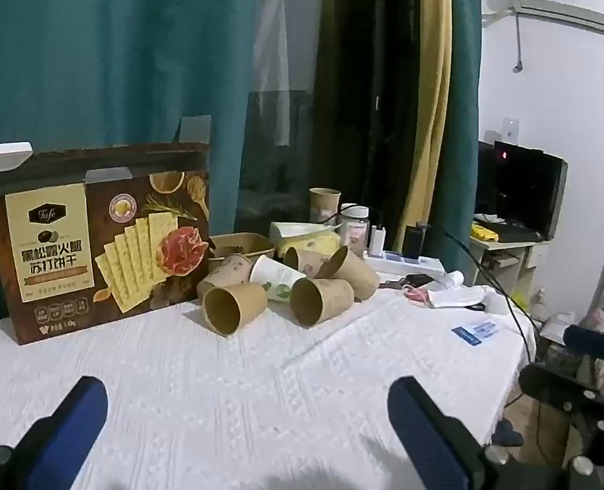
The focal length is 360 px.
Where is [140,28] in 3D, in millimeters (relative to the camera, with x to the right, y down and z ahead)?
(-256, -382, 480)

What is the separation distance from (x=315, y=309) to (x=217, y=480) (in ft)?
1.020

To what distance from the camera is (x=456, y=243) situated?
3.941 feet

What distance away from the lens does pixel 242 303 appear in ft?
1.538

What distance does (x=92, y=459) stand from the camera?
0.239 m

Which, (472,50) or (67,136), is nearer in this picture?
(67,136)

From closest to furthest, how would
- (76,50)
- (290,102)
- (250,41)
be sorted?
(76,50) → (250,41) → (290,102)

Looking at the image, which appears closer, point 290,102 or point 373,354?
point 373,354

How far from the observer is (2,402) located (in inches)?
10.22

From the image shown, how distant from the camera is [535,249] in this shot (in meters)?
1.572

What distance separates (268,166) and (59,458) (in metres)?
1.533

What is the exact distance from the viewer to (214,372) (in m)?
0.401

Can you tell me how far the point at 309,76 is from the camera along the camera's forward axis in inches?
54.88

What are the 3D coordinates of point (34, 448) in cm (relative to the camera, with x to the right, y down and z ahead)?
(-5.9, 4.5, 5.3)

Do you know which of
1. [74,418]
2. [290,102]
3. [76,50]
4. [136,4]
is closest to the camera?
[74,418]

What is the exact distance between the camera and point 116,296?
46.4cm

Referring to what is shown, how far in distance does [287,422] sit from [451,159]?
3.659 feet

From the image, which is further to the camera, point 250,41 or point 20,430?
point 250,41

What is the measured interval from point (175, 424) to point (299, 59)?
148.7 cm

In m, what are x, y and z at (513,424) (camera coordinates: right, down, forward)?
(1.012, 0.775, 1.267)

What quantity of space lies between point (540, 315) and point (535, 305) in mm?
80

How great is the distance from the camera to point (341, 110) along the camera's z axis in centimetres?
134.0

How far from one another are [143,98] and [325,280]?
1.440 ft
